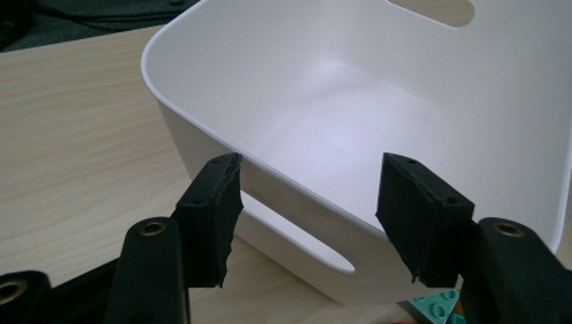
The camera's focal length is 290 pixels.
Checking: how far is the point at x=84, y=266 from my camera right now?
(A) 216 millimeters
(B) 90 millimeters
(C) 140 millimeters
(A)
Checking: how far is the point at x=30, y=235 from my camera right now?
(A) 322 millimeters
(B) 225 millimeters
(B)
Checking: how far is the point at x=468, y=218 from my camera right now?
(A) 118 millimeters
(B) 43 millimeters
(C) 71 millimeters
(C)
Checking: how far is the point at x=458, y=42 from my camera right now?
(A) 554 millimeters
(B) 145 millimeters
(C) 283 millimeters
(C)
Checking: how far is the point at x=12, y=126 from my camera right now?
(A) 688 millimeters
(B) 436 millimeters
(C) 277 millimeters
(C)
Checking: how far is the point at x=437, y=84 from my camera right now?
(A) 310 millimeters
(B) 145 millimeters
(A)
